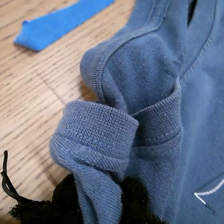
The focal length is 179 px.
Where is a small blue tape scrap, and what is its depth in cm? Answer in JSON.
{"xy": [63, 23], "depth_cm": 10.7}
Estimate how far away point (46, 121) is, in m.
0.093
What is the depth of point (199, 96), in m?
0.098
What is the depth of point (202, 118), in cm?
9.6
